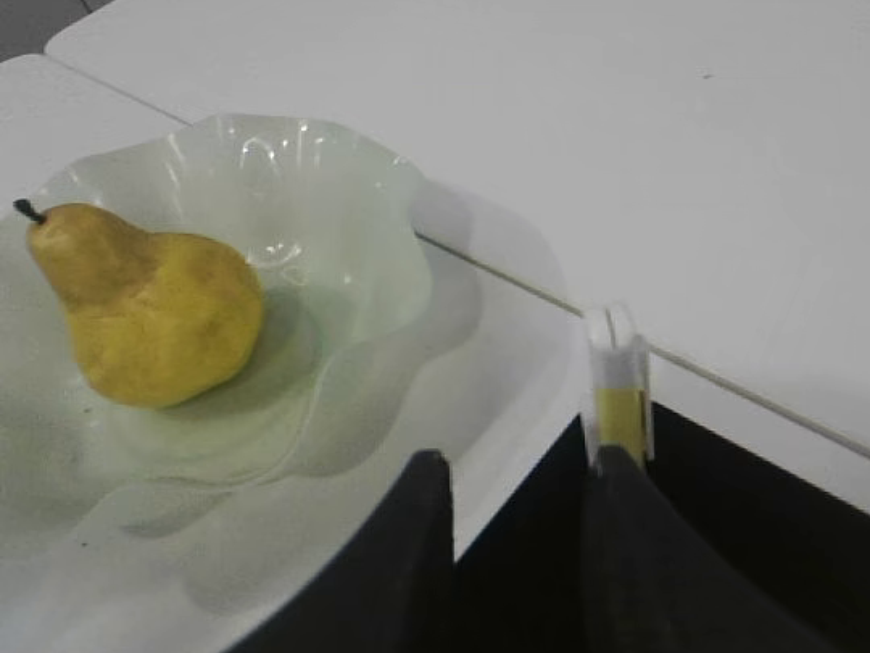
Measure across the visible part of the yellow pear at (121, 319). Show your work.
Actual size ≈ 6.3 cm
Endpoints: (101, 394), (146, 233)
Size in the image = √((146 - 101)² + (394 - 233)²) = 167 px
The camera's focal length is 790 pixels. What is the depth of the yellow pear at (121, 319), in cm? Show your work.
Depth = focal length × actual size / size in the image = 790 × 6.3 / 167 = 29.8 cm
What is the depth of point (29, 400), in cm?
33.3
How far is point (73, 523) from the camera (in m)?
0.263
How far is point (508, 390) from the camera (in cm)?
30.5
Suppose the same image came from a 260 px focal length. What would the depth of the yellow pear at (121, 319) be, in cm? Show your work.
Depth = focal length × actual size / size in the image = 260 × 6.3 / 167 = 9.8 cm
